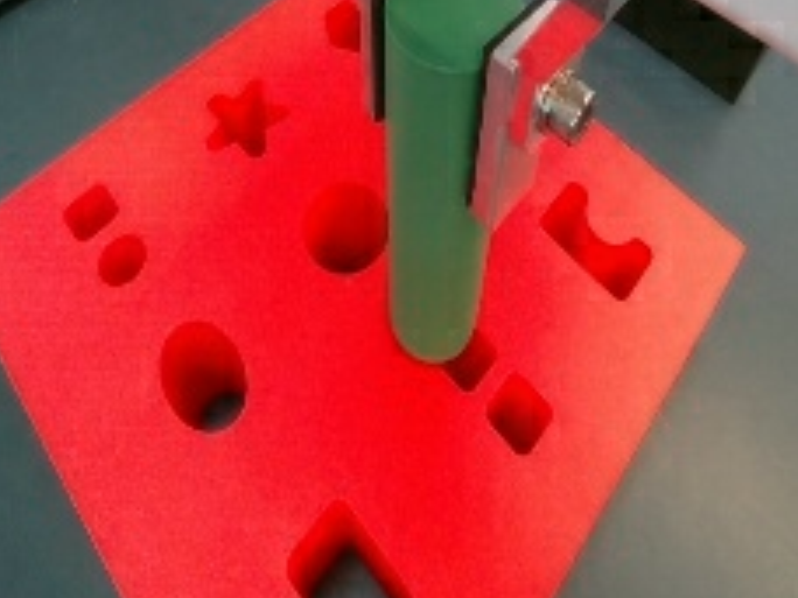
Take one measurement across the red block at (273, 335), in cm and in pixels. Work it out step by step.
Actual size ≈ 23.6 cm
Edge pixels: (30, 184), (588, 532)
Size in pixels = √((588 - 30)² + (532 - 184)²) = 658 px
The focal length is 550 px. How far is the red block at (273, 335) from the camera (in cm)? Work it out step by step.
Depth = focal length × actual size / size in pixels = 550 × 23.6 / 658 = 19.7 cm
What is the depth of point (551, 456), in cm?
18.2
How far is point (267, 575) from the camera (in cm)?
16.4
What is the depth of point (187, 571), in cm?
16.3
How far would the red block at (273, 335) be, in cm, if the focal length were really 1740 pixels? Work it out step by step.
Depth = focal length × actual size / size in pixels = 1740 × 23.6 / 658 = 62.4 cm
